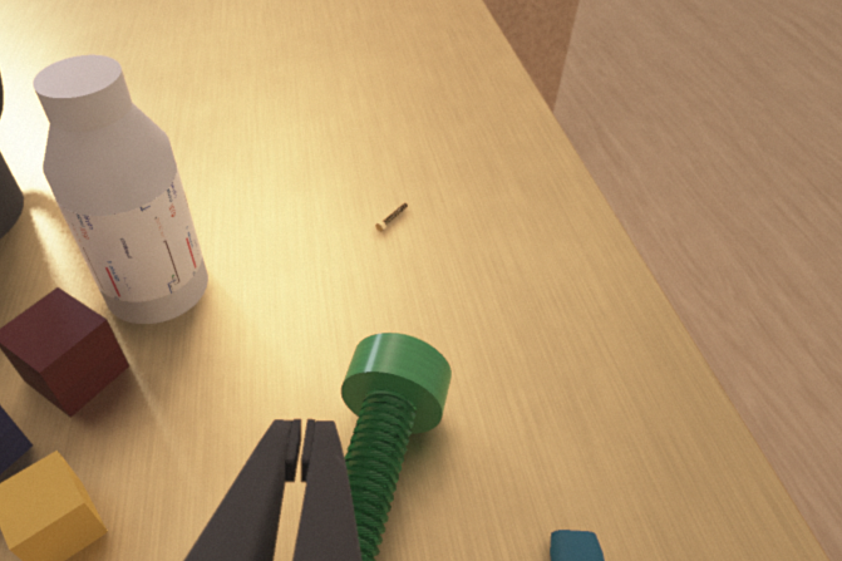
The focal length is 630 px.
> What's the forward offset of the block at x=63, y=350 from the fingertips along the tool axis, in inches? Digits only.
3.9
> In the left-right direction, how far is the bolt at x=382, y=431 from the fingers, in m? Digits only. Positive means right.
+0.019
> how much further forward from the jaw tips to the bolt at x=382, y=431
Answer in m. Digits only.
0.069
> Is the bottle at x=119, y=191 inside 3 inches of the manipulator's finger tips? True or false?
false
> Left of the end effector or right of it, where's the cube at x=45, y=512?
left
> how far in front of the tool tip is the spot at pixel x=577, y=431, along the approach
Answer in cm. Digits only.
9.5
